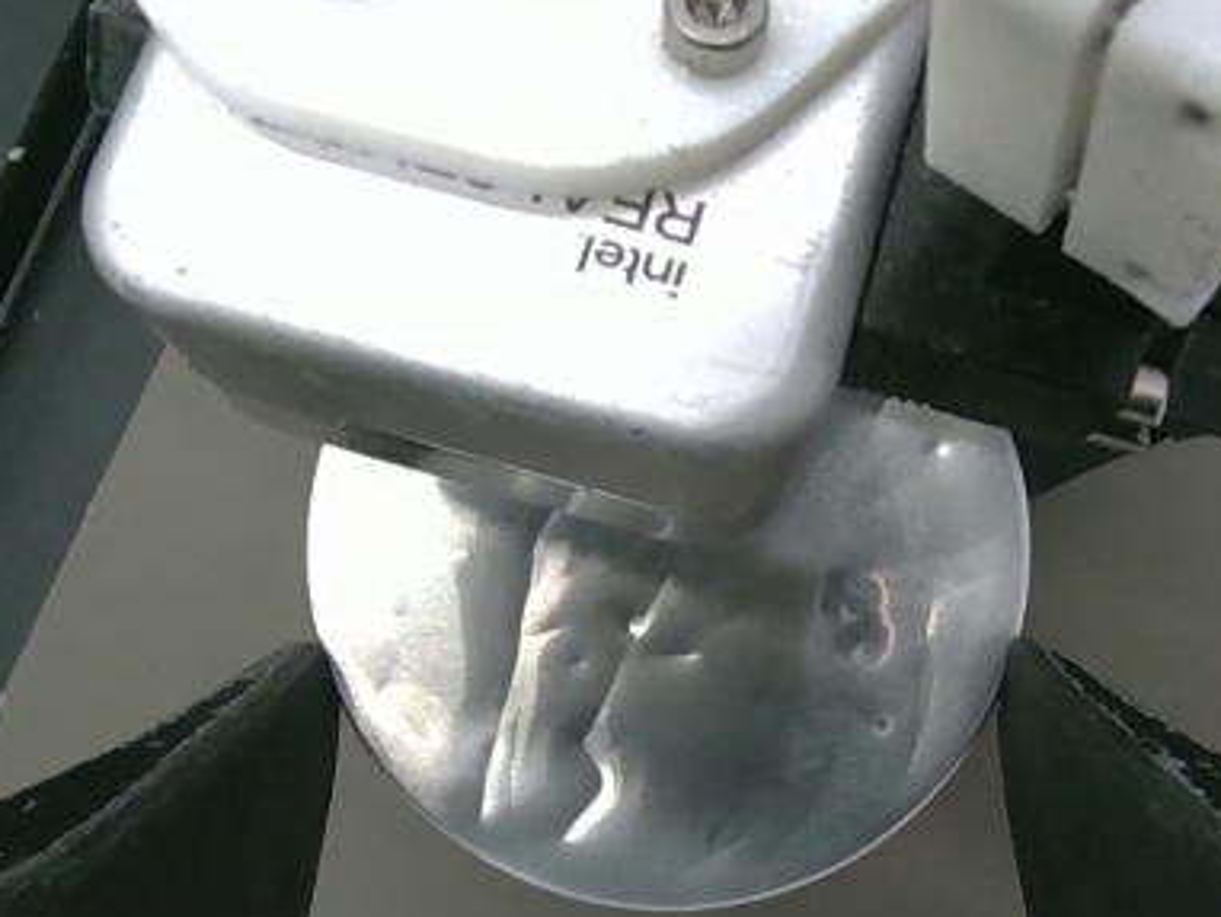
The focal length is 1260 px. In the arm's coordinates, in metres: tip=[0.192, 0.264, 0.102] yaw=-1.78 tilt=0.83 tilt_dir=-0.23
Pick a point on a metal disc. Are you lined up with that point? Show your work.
Metal disc: pixel (644, 723)
Where the gripper would land if lowered vertically: (671, 682)
Offset right in the picture ≈ -0.003 m
Offset up in the picture ≈ -0.005 m
Picture right, in the arm's axes = (cos(yaw), sin(yaw)) = (cos(-1.78), sin(-1.78)) = (-0.208, -0.978)
Picture up, in the arm's axes = (-sin(yaw), cos(yaw)) = (0.978, -0.208)
Move = offset right * picture right + offset up * picture up = -0.003 * (-0.208, -0.978) + (-0.005) * (0.978, -0.208) = (-0.004, 0.004) m
Goal = tip + move = (0.192, 0.264) + (-0.004, 0.004) = (0.188, 0.268) m
Distance to move = sqrt((-0.004)^2 + 0.004^2) = 0.006 m
Lined up (within 0.02 m)? 0.006 < 0.02, so yes
